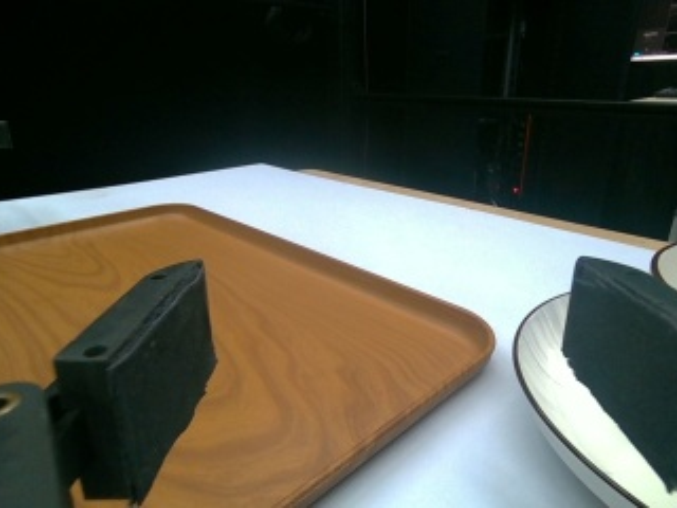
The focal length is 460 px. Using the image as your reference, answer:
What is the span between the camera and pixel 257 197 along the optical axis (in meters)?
0.552

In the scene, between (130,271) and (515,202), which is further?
(515,202)

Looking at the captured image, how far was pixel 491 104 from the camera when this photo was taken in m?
1.218

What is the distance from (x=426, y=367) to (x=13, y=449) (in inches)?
7.63

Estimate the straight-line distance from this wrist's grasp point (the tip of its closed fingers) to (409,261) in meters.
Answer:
0.255

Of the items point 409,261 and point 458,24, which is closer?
point 409,261

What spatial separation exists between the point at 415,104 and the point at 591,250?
112.7 cm

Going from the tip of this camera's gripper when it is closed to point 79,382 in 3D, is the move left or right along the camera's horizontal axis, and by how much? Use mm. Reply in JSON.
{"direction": "left", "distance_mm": 45}

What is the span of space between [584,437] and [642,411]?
0.388 feet

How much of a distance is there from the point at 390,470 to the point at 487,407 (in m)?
0.059

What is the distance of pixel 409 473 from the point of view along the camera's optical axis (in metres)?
0.169

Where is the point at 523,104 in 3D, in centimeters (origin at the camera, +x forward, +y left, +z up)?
(115.1, -46.9, 37.8)

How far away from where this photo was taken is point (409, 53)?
1.611 m

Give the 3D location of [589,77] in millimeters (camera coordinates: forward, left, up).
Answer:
(1430, -793, 559)

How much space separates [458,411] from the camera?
200 millimetres

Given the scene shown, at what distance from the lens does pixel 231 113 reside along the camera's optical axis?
1.236 m

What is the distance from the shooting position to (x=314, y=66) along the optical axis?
1.438 meters

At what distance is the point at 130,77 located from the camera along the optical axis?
1.015 metres

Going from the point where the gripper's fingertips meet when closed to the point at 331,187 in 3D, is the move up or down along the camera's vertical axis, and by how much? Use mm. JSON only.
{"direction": "up", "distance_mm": 94}

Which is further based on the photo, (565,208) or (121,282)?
(565,208)

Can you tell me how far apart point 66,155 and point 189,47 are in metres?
0.390

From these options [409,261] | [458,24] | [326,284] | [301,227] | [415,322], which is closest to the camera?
[415,322]

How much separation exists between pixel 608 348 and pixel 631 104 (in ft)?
3.836

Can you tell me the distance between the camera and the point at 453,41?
152.0cm

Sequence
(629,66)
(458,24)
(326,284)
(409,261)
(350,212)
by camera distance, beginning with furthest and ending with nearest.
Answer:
(458,24) → (629,66) → (350,212) → (409,261) → (326,284)

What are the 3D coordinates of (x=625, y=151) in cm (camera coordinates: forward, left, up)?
(158.4, -100.6, 36.0)

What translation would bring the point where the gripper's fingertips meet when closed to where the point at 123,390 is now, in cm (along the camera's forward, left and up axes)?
(-5.0, 4.0, -1.2)
